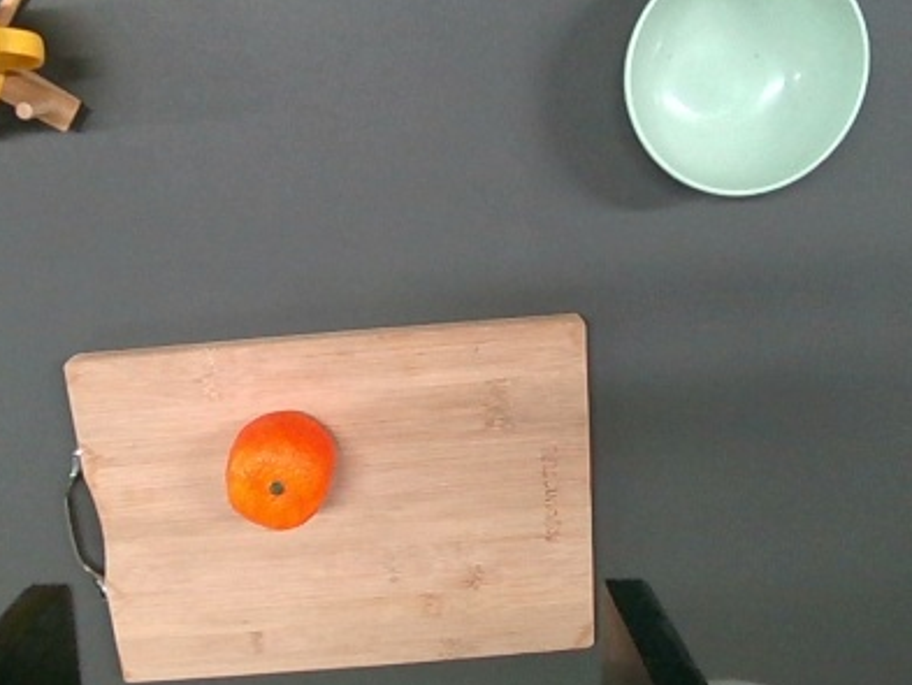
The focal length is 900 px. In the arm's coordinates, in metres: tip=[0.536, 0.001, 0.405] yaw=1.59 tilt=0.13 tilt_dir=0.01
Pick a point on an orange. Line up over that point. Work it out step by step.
Orange: pixel (281, 463)
Spot straight below the gripper: (382, 254)
Error right in the image ≈ -0.060 m
Error up in the image ≈ -0.112 m
Image right, in the arm's axes = (cos(yaw), sin(yaw)) = (cos(1.59), sin(1.59)) = (-0.019, 1.000)
Image up, in the arm's axes = (-sin(yaw), cos(yaw)) = (-1.000, -0.019)
Move = error right · image right + error up · image up = -0.060 · (-0.019, 1.000) + (-0.112) · (-1.000, -0.019) = (0.113, -0.058) m
Target = tip + move = (0.536, 0.001) + (0.113, -0.058) = (0.649, -0.057) m
Length of the move = √(0.113² + (-0.058)²) = 0.127 m
Lined up before the move (within 0.02 m)? 0.127 ≥ 0.02, so no
